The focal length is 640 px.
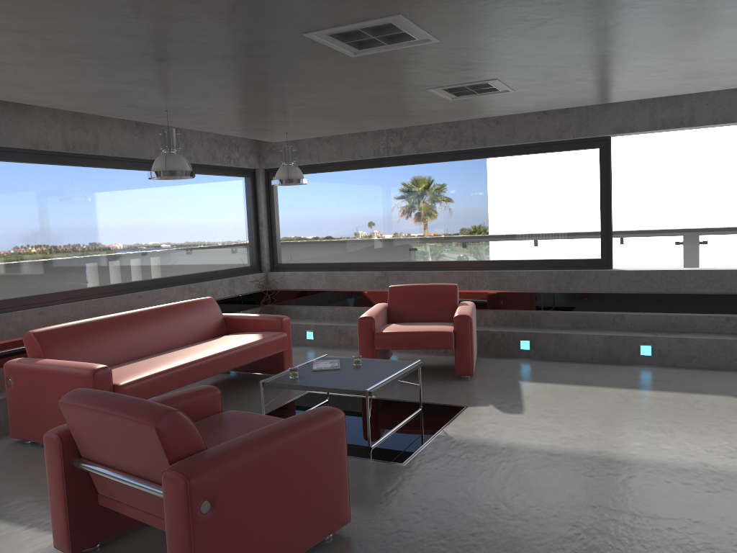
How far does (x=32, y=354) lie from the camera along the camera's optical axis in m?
5.17

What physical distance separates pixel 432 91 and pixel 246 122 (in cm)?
199

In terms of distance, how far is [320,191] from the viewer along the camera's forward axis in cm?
893

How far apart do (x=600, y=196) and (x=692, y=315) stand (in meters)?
1.62

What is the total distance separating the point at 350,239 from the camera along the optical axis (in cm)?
880

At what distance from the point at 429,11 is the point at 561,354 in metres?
4.91

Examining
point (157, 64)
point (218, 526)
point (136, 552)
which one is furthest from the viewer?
point (157, 64)

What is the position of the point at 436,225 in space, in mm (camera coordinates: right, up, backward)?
(876, 654, -8225)

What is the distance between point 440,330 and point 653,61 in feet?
10.2

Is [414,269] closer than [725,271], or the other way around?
[725,271]

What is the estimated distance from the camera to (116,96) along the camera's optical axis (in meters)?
4.72

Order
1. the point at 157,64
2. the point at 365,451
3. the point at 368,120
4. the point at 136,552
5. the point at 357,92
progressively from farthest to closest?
the point at 368,120, the point at 357,92, the point at 365,451, the point at 157,64, the point at 136,552

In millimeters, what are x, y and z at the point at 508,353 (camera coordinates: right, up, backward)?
(1618, -886, -7378)

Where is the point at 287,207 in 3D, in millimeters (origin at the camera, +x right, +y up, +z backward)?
(-1168, 992, -9209)

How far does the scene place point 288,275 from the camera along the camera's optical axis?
29.8ft

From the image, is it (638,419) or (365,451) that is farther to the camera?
(638,419)

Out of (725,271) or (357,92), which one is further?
(725,271)

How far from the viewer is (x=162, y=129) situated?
5331mm

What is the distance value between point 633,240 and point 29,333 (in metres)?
7.85

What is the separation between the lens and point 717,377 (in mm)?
6085

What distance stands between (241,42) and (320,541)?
2.66 m

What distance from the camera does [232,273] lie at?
873 cm

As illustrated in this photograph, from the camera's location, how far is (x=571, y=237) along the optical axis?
749 cm
